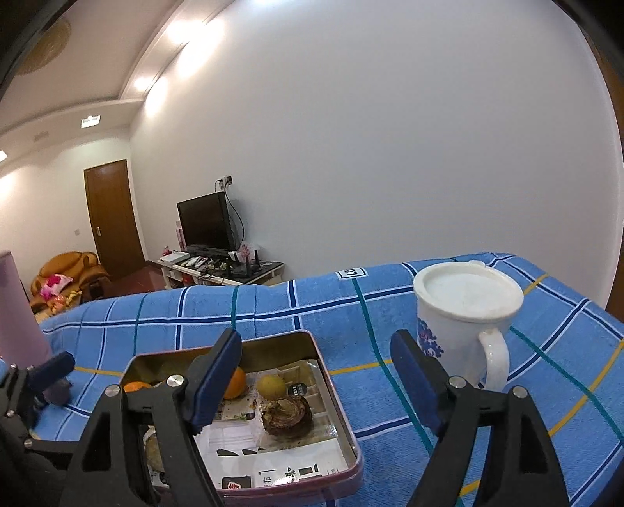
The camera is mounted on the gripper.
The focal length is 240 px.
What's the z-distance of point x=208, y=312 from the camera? Approximately 27.5 cm
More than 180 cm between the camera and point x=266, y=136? No
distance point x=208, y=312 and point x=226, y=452 Approximately 17.5 cm
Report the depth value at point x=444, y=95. Approximately 72.0 cm
